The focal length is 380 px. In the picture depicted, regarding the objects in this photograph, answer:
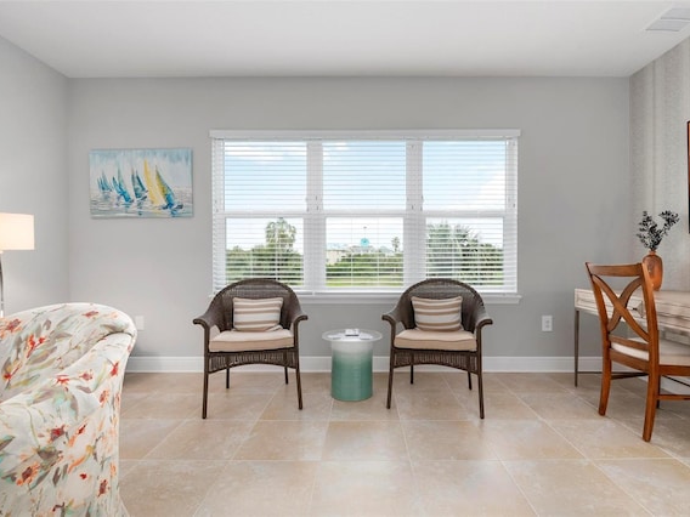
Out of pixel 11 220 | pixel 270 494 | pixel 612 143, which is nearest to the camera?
pixel 270 494

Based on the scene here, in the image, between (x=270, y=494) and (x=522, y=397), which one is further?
(x=522, y=397)

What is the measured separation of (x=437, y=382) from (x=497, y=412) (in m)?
0.62

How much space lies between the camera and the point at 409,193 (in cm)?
324

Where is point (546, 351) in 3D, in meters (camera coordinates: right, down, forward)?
(1.74, 0.80, 3.20)

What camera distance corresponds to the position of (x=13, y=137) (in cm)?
285

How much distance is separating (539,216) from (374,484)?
8.39 feet

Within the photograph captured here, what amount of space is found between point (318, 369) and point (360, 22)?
2643mm

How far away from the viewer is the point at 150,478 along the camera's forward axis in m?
1.77

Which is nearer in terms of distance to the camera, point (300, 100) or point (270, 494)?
point (270, 494)

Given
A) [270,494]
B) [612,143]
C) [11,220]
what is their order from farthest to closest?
[612,143] → [11,220] → [270,494]

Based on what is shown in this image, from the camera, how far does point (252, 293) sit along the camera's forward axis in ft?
9.81

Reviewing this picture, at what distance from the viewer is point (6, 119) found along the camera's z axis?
279 cm

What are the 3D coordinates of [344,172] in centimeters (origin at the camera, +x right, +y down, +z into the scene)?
(0, -74, 327)

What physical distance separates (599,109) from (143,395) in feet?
14.2

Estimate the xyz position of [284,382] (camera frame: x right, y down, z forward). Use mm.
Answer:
(-474, 990, 3033)

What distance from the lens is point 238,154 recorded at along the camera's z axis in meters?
3.32

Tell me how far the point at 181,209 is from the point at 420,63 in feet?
7.60

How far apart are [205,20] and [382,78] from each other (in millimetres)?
1419

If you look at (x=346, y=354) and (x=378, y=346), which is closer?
(x=346, y=354)

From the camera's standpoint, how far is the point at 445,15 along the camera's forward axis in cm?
239

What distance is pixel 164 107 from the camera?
10.9ft

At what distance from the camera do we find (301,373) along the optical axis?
10.6ft
